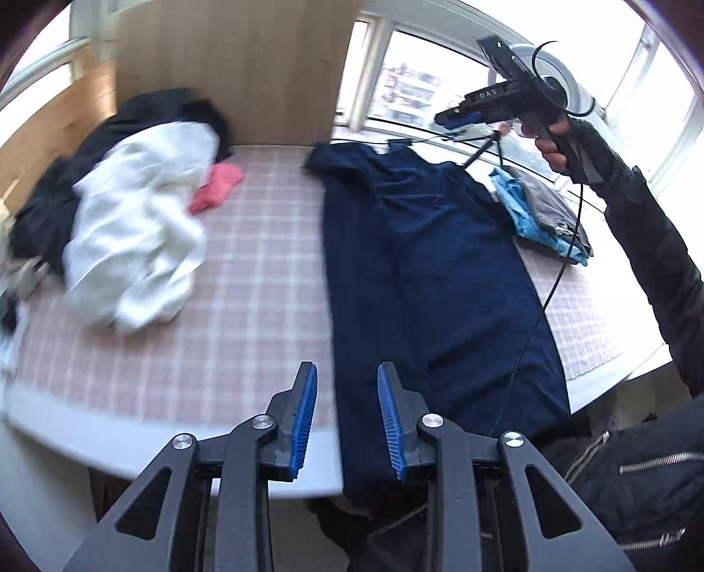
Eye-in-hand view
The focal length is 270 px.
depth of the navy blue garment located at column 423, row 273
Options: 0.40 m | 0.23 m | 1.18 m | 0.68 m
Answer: 0.40 m
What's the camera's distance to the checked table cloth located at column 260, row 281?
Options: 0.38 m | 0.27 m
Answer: 0.38 m
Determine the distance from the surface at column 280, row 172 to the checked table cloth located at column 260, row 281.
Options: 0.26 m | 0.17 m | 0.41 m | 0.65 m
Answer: 0.26 m
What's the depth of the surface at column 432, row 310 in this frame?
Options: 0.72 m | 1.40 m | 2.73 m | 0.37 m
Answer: 0.37 m
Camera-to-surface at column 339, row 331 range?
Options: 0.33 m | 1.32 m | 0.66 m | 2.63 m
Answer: 0.33 m
